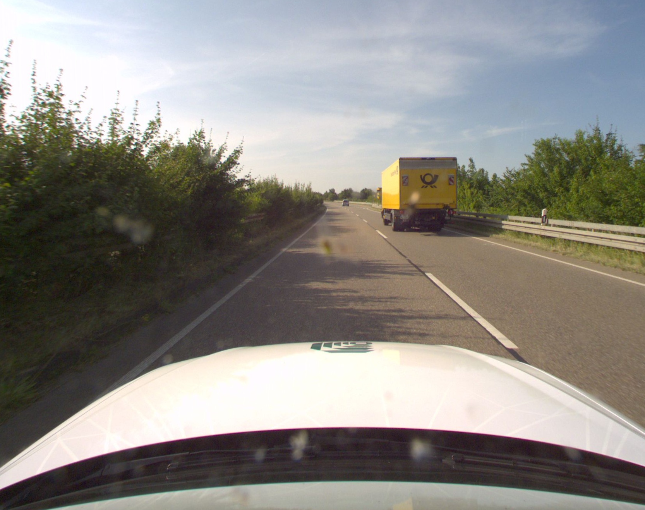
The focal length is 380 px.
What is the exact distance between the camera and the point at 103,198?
5225mm

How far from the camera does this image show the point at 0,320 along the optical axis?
429 cm

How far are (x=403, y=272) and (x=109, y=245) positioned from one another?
5.48 meters

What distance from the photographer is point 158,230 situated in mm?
6504

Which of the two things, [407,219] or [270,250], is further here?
[407,219]

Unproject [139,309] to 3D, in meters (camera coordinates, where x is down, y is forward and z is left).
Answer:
(0.68, 5.23, 2.41)

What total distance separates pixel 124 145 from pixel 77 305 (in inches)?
86.0

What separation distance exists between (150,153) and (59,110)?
138 cm

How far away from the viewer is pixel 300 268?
351 inches

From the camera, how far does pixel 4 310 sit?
4.39 metres

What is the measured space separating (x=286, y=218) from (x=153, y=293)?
707 inches

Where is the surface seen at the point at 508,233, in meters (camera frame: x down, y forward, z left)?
(-0.86, 14.64, -7.36)

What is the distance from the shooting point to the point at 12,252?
4.23m

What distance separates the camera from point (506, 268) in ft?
27.6

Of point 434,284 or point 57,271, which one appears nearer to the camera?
point 57,271

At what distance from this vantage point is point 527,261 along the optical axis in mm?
9327

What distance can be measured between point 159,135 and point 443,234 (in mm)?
13084

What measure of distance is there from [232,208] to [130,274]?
4.28 m

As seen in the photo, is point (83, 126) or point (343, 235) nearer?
point (83, 126)

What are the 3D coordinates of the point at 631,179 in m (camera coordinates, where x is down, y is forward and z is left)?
(-2.63, 12.63, -10.92)

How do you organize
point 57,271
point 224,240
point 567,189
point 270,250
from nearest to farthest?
point 57,271 → point 224,240 → point 270,250 → point 567,189

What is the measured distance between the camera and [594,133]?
670 inches

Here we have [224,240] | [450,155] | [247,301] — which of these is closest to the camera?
[247,301]
